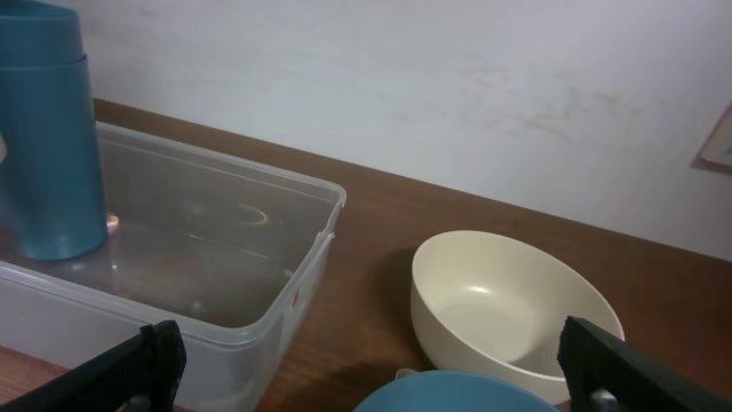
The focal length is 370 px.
1. Please compare the spot at pixel column 164, row 226 and the spot at pixel column 641, row 230 and say which is nearer to the camera.
a) the spot at pixel column 641, row 230
b) the spot at pixel column 164, row 226
b)
2. Please compare the spot at pixel column 55, row 381 and the spot at pixel column 44, row 324 and say which is nearer to the camera.
a) the spot at pixel column 55, row 381
b) the spot at pixel column 44, row 324
a)
3. Please compare the spot at pixel column 126, row 251 and the spot at pixel column 549, row 62 and say which is nearer to the camera.
a) the spot at pixel column 126, row 251
b) the spot at pixel column 549, row 62
a)
4. Report the point-to-point distance between the spot at pixel column 164, row 226 and the spot at pixel column 641, row 230.
a) 0.44 m
b) 0.68 m
b)
5. What's the z-distance of the spot at pixel column 71, row 234 from the camera?
a) 0.32 m
b) 0.62 m
c) 1.21 m
a)
